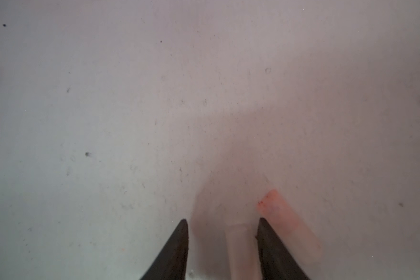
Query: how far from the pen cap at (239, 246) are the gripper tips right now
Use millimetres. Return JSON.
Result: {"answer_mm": 19}
